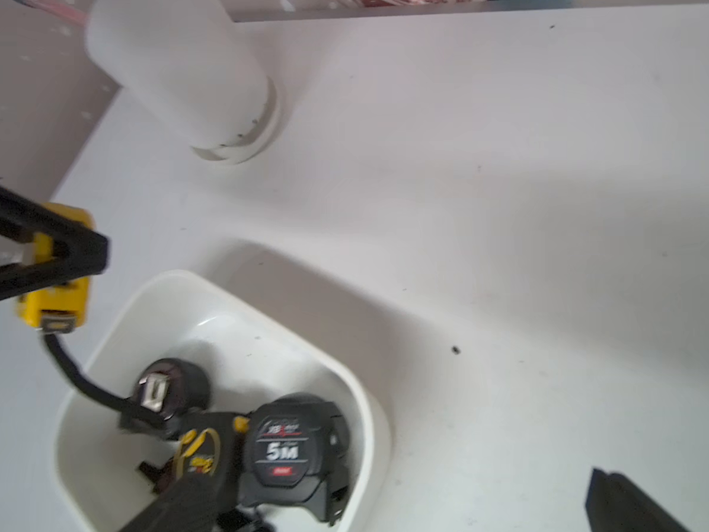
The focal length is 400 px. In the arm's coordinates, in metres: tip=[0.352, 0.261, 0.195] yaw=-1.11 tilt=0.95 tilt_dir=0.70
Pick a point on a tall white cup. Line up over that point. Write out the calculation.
Tall white cup: at (179, 50)
Going straight down, the gripper lands at: (491, 481)
Offset right in the image ≈ -0.210 m
Offset up in the image ≈ 0.291 m
Image right, in the arm's axes = (cos(yaw), sin(yaw)) = (cos(-1.11), sin(-1.11)) = (0.445, -0.896)
Image up, in the arm's axes = (-sin(yaw), cos(yaw)) = (0.896, 0.445)
Move = offset right × image right + offset up × image up = -0.210 × (0.445, -0.896) + 0.291 × (0.896, 0.445) = (0.167, 0.318) m
Target = tip + move = (0.352, 0.261) + (0.167, 0.318) = (0.519, 0.579) m
Length of the move = √(0.167² + 0.318²) = 0.359 m
Lined up to begin with (within 0.02 m)? 0.359 ≥ 0.02, so no
